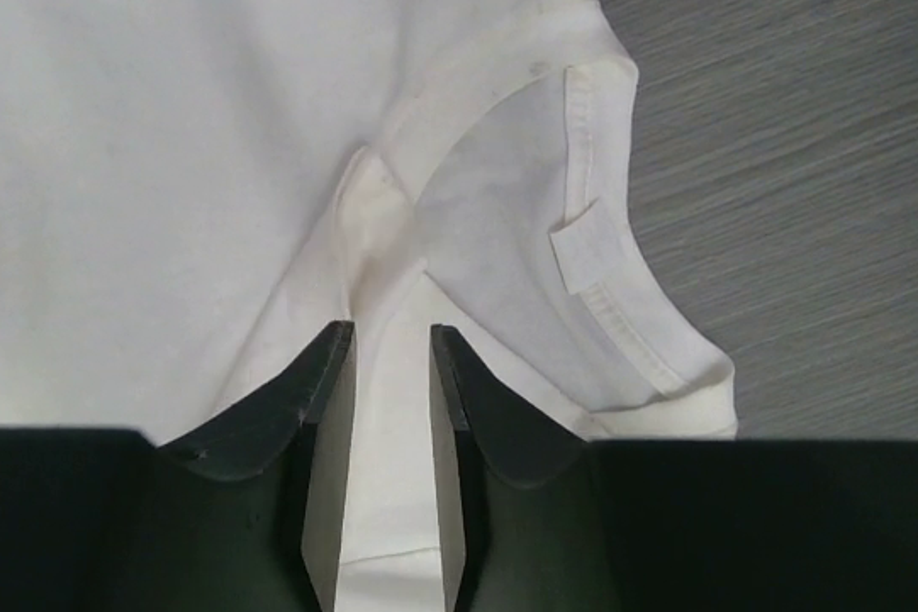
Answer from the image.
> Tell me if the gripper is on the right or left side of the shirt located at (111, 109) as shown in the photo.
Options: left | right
right
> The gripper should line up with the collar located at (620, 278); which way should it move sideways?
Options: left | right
right
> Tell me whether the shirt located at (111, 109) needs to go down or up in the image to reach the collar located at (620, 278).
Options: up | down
down
